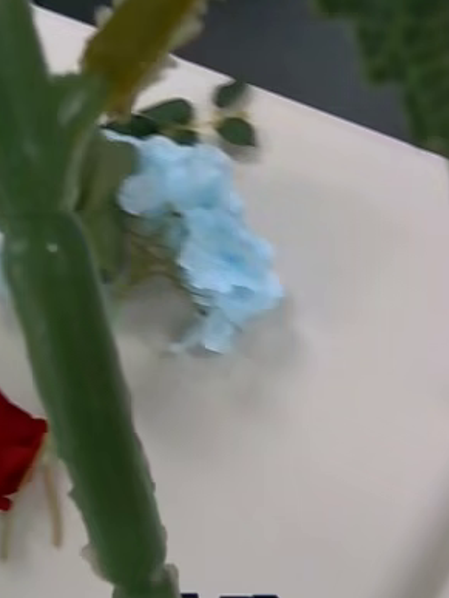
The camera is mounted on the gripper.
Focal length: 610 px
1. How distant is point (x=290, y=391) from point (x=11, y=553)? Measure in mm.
~220 millimetres
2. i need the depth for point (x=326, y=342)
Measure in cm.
Its depth is about 41.8 centimetres.
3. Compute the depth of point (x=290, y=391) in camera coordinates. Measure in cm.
Somewhere near 40.9 centimetres.
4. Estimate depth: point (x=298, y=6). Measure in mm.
Point (x=298, y=6) sits about 1542 millimetres away.
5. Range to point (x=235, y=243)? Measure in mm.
The depth is 379 millimetres.
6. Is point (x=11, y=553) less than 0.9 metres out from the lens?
yes
